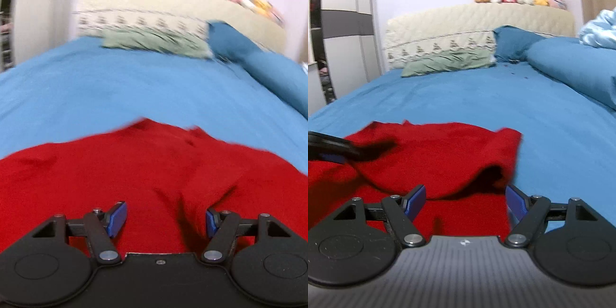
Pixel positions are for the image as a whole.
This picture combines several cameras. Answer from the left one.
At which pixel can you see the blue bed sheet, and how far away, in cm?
(139, 85), 40.1 cm

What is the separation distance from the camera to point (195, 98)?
39.3 cm

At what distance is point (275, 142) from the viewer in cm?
31.3

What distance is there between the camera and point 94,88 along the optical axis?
36.2 centimetres

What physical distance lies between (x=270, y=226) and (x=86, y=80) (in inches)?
18.00

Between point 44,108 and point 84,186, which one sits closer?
point 84,186

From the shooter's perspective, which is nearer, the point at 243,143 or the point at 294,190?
the point at 294,190

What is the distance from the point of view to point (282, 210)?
0.16m

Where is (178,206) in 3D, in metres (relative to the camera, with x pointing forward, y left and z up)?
(0.161, -0.023, -0.049)

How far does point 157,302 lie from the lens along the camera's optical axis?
0.04 m

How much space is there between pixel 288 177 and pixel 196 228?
0.18m

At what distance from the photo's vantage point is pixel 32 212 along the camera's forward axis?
131mm

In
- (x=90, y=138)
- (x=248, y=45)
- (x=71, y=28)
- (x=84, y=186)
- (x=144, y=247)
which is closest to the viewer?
(x=144, y=247)

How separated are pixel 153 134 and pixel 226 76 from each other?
0.61 m

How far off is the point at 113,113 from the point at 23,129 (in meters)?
0.16

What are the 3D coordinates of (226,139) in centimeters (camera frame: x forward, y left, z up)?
(28.0, -12.3, 2.5)

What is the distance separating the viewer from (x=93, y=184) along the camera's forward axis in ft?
0.55

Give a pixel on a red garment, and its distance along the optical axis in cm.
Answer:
[139,175], 18.8 cm

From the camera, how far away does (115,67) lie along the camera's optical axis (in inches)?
20.07
